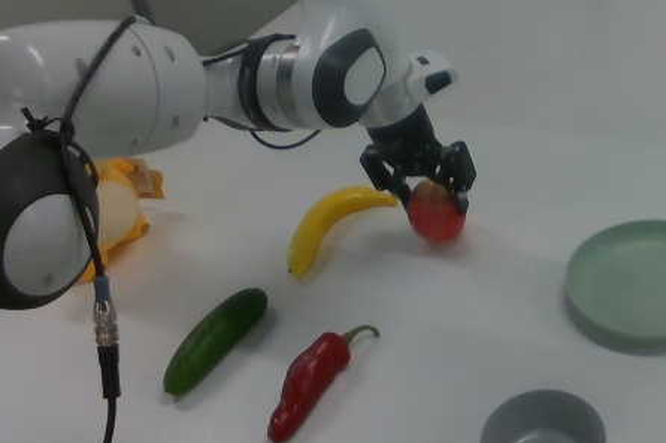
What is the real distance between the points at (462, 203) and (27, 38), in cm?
60.0
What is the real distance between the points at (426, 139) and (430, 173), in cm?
5.0
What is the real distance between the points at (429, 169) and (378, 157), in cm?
7.4
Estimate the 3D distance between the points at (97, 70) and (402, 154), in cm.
45.3
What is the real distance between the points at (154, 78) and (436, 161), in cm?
44.7
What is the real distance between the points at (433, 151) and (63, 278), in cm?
54.6
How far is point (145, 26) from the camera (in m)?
0.728
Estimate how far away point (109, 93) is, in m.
0.668
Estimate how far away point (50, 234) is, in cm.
57.8
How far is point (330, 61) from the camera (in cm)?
90.4
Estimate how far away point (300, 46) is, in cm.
91.8
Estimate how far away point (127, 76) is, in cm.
68.1
